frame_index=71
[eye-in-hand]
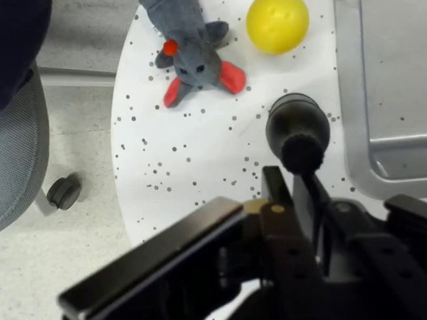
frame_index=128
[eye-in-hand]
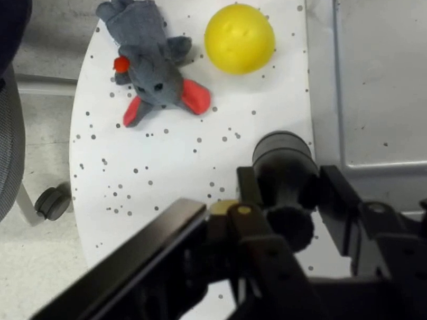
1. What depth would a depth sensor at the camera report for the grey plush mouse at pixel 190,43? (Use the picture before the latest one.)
8.5 in
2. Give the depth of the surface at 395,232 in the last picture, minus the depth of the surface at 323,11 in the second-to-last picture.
-4.9 in
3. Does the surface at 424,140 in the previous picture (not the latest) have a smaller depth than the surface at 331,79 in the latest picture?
nope
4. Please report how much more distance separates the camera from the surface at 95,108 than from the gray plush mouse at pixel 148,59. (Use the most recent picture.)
2.2 in
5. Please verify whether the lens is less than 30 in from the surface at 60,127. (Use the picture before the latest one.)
nope
